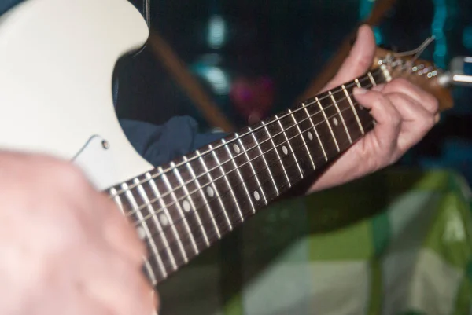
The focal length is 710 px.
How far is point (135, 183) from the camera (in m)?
0.425
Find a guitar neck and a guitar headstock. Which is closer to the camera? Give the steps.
Guitar neck: pixel (238, 176), depth ≈ 47.5 cm
Guitar headstock: pixel (415, 74), depth ≈ 62.2 cm
Depths: 47.5 < 62.2
Closer to the camera: guitar neck
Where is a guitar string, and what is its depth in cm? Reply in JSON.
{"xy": [254, 130], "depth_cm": 49.5}
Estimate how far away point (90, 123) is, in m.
0.454
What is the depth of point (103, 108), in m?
0.461
